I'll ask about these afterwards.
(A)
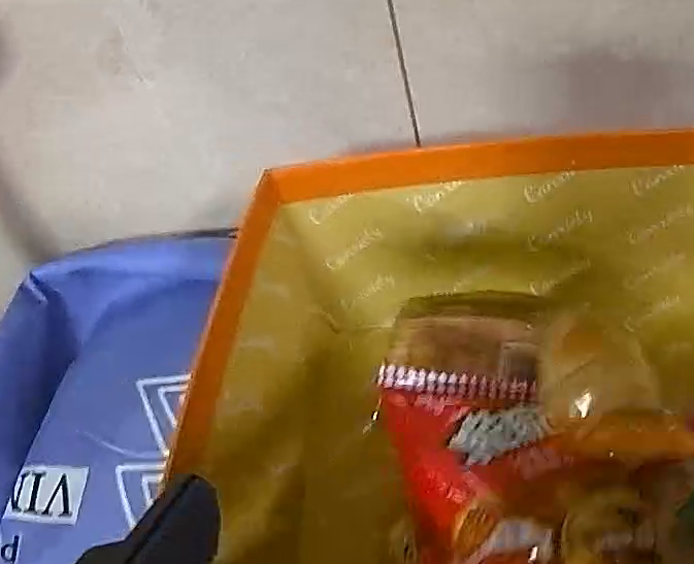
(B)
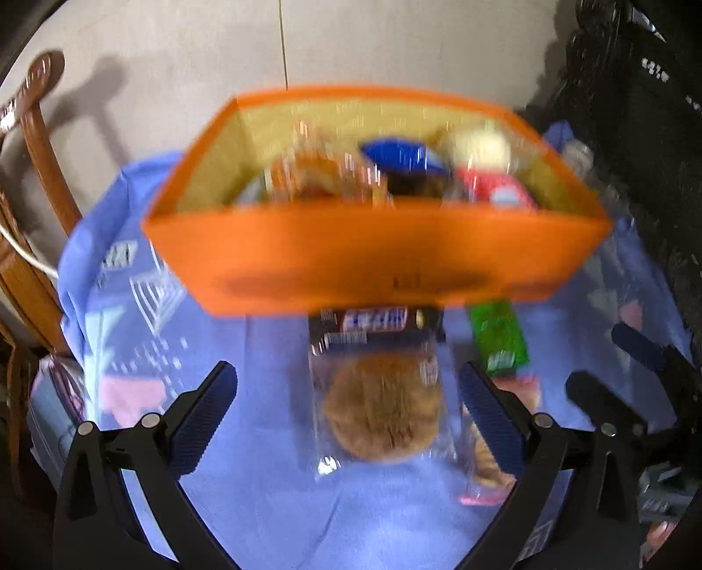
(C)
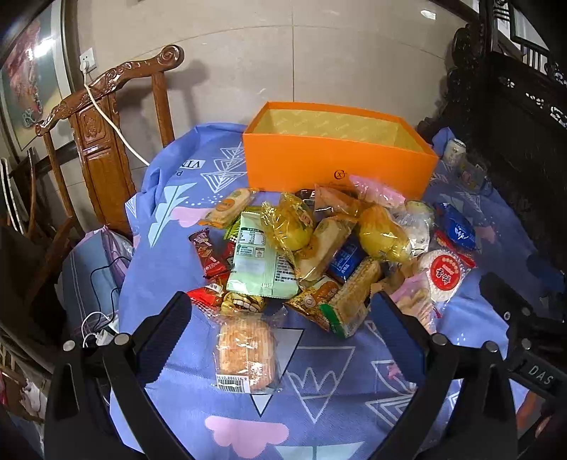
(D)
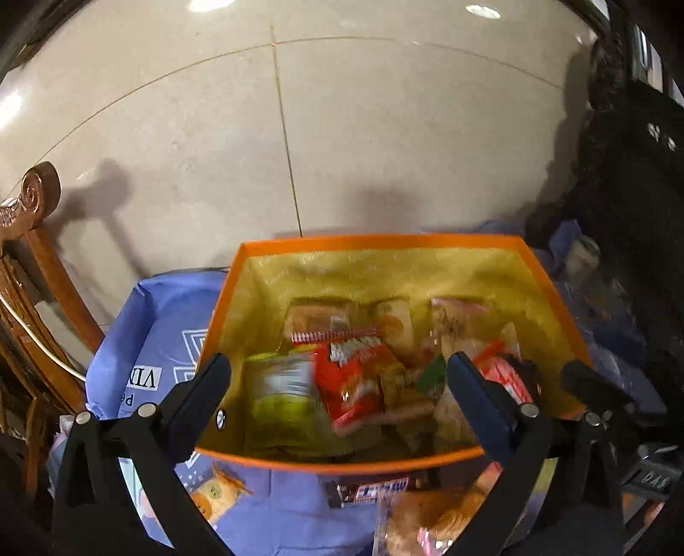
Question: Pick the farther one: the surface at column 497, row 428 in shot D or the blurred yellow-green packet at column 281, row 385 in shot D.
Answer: The blurred yellow-green packet at column 281, row 385 in shot D

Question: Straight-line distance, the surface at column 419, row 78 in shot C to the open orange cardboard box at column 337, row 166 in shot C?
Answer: 19.2 inches

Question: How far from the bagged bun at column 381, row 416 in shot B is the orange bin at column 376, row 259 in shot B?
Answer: 3.7 inches

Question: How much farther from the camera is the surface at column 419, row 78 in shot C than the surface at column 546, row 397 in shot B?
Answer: 9.9 inches

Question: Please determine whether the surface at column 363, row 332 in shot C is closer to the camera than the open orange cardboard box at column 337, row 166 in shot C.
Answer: Yep

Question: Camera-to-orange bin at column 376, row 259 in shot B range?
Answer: 6.0 inches

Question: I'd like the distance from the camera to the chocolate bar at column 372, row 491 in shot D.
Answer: 7.0 inches

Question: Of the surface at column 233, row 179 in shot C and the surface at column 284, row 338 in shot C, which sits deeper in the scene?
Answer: The surface at column 233, row 179 in shot C

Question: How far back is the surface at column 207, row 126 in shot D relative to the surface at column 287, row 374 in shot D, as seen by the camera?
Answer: 1.3 inches

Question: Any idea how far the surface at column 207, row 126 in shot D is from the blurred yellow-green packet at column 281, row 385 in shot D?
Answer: 11.7 inches

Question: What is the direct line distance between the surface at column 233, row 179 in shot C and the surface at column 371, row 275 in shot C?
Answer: 12.6 inches

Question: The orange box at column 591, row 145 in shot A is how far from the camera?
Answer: 10.0 inches

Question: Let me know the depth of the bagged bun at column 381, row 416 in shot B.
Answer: 5.9 inches

